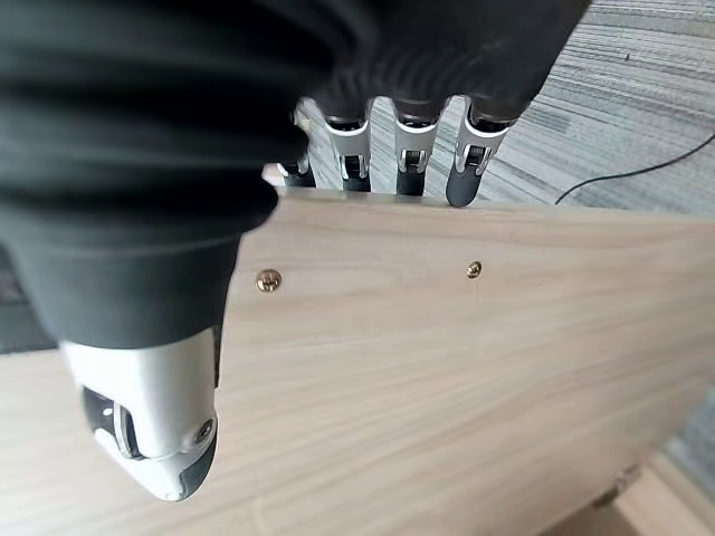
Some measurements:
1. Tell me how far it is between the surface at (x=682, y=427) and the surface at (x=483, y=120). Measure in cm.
78.6 centimeters
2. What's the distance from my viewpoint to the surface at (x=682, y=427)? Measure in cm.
60.7 centimeters
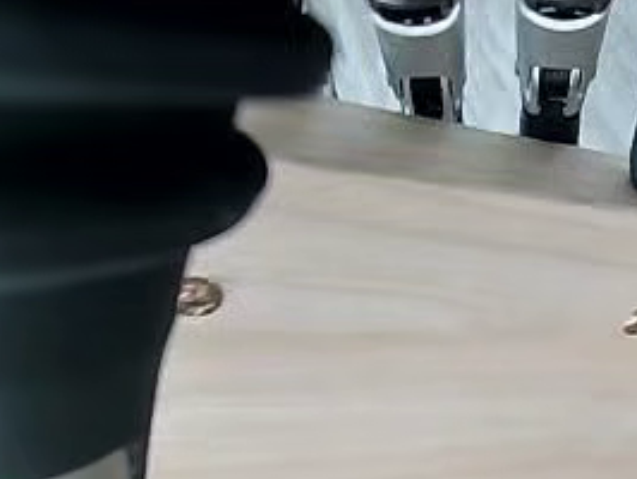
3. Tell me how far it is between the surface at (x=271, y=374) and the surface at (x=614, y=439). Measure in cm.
12.9 centimeters
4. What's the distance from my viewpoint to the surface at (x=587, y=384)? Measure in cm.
20.0 centimeters
